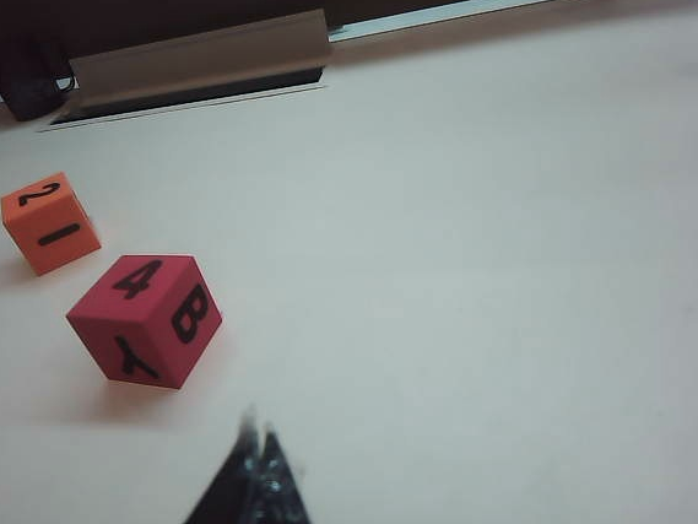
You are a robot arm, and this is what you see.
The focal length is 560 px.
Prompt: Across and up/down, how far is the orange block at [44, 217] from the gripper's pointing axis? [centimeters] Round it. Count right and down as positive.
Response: [-19, 13]

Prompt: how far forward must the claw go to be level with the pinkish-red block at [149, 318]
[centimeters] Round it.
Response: 15

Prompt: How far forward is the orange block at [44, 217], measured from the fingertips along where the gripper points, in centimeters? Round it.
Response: 29

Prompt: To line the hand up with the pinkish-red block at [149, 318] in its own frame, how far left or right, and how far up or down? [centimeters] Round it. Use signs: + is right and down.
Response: [-7, 10]

